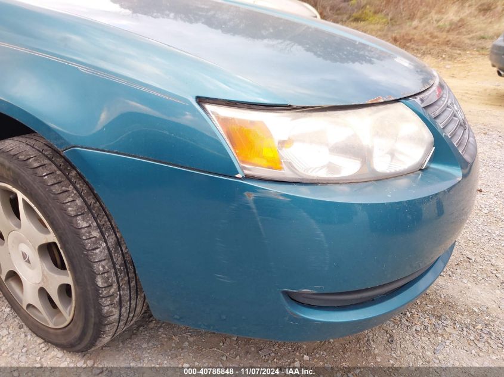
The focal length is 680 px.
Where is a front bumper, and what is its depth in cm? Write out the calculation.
Location: (280, 241)
Edges: (125, 238), (456, 235)
Size in the image = sqrt((456 - 125)^2 + (238 - 235)^2) = 331 px
Physical size ≈ 66.3 cm
Distance = focal length * physical size / size in the image = 680 * 66.3 / 331 = 136.2 cm
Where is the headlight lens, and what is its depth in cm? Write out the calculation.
Location: (325, 142)
Edges: (223, 134), (432, 145)
Size in the image = sqrt((432 - 223)^2 + (145 - 134)^2) = 209 px
Physical size ≈ 41.7 cm
Distance = focal length * physical size / size in the image = 680 * 41.7 / 209 = 135.7 cm
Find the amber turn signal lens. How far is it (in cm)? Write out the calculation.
Location: (250, 142)
Edges: (214, 114), (282, 168)
Size in the image = sqrt((282 - 214)^2 + (168 - 114)^2) = 87 px
Physical size ≈ 16.8 cm
Distance = focal length * physical size / size in the image = 680 * 16.8 / 87 = 131.3 cm
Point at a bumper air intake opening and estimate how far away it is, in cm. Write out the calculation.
Location: (352, 294)
Edges: (291, 299), (431, 264)
Size in the image = sqrt((431 - 291)^2 + (299 - 264)^2) = 144 px
Physical size ≈ 30.1 cm
Distance = focal length * physical size / size in the image = 680 * 30.1 / 144 = 142.1 cm
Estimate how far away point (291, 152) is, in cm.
133.5
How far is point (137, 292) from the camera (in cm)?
151.5
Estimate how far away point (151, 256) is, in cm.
141.7
